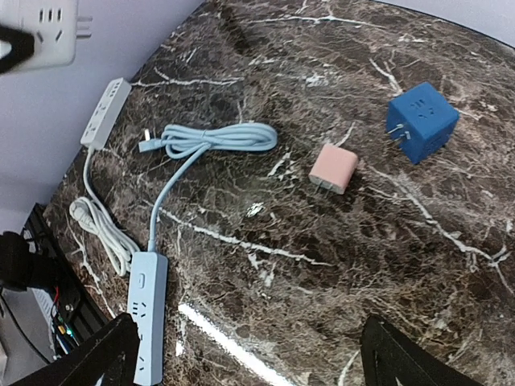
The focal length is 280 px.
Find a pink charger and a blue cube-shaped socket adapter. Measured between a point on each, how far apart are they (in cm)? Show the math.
Pink charger: at (335, 165), depth ~ 28.6 cm
Blue cube-shaped socket adapter: at (422, 120), depth ~ 23.4 cm
Offset across the image ~ 9.4 cm
Depth offset = 28.6 - 23.4 = 5.2 cm
Distance = sqrt(offset across the image**2 + depth offset**2) = sqrt(9.4**2 + 5.2**2) = 10.7 cm
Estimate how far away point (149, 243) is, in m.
0.342
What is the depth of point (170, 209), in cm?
37.1
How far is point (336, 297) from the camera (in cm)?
26.1
